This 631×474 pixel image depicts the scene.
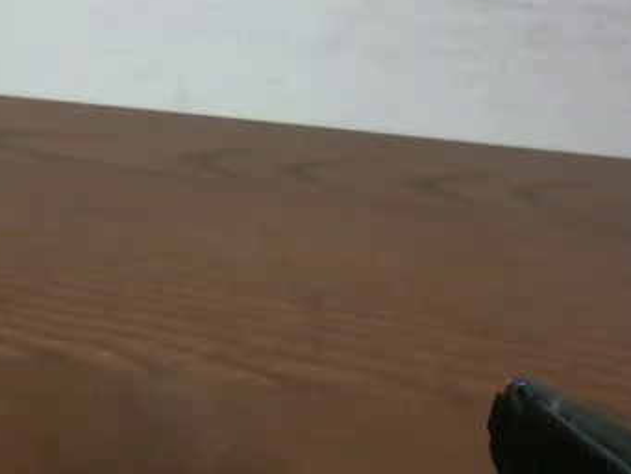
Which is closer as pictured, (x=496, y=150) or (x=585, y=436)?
(x=585, y=436)

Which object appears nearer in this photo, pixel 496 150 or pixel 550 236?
pixel 550 236

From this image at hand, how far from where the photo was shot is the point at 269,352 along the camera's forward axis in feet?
1.131

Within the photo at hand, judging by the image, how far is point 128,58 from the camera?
0.567 metres

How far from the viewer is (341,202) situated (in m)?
0.499

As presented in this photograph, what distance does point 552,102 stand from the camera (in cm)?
62.7

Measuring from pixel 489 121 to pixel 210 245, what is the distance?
0.348m

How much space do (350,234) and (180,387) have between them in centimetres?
19.6

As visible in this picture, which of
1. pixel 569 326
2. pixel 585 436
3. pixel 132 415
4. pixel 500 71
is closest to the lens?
pixel 585 436

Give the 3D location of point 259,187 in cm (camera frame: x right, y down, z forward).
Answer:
(-4.7, -4.1, 49.7)

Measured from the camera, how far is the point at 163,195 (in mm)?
461

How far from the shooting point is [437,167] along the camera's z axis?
580mm

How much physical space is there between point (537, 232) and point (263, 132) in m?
0.256

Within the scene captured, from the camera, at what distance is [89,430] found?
0.277 metres

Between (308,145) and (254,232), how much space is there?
6.51 inches

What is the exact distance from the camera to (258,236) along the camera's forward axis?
17.23 inches

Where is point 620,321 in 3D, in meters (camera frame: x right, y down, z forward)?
(0.195, 0.054, 0.433)

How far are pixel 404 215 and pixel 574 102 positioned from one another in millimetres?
251

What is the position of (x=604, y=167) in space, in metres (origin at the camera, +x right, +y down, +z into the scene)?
(0.277, -0.070, 0.639)

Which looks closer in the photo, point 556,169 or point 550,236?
point 550,236

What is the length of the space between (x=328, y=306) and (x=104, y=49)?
0.357m

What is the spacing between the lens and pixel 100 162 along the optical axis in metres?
0.490

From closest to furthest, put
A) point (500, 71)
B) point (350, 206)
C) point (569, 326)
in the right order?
point (569, 326), point (350, 206), point (500, 71)
